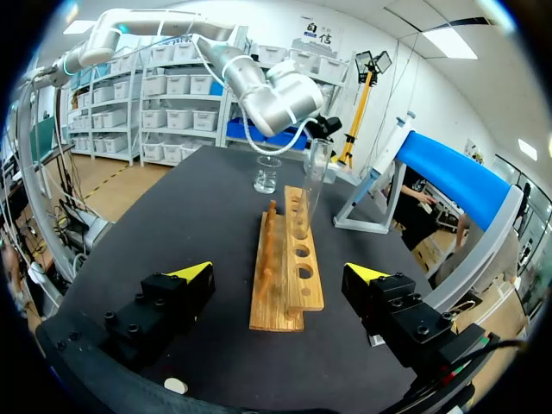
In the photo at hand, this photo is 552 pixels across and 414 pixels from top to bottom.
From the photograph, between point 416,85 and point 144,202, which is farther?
point 416,85

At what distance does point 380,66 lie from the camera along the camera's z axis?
1.191m

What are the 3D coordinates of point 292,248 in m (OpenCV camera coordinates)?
(0.016, 0.056, 0.213)

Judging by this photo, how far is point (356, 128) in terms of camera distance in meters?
1.677

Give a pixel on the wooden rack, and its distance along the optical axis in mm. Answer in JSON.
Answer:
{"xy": [289, 268], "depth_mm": 186}

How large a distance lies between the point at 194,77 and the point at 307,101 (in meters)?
1.853

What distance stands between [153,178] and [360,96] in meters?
2.783

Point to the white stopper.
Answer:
[174,385]

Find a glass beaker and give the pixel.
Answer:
(268, 175)

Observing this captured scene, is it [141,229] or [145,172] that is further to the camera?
[145,172]

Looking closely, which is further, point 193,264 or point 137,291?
point 193,264

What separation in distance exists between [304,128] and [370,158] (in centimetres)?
230.6

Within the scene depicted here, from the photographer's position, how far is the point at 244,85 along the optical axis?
365 mm

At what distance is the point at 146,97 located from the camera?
147.3 centimetres

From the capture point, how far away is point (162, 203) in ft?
1.160

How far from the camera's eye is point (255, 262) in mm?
286

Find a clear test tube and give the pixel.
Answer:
[315,177]

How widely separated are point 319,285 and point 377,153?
2760 mm

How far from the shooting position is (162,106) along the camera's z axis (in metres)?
1.976

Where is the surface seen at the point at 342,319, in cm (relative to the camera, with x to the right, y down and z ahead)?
(9.3, 17.3, 21.6)

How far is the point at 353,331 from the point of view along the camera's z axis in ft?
0.649
